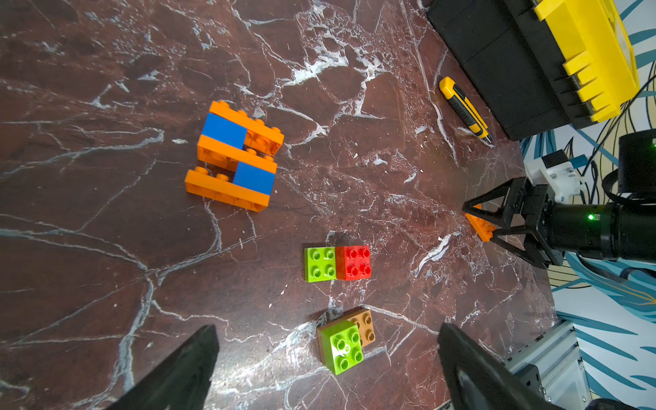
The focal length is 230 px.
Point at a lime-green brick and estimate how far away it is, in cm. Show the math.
Position in the image: (319, 264)
Opposite edges: (305, 265), (335, 264)
Size in pixels = √((335 − 305)² + (265 − 264)²) = 30 px
Physical size ≈ 3.3 cm
Depth = focal length × physical size ÷ size in pixels = 230 × 3.3 ÷ 30 = 25.3 cm
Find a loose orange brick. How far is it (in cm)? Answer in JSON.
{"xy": [481, 227], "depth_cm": 39.0}
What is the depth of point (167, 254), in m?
0.183
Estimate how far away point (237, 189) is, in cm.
18.7
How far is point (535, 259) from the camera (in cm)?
33.0
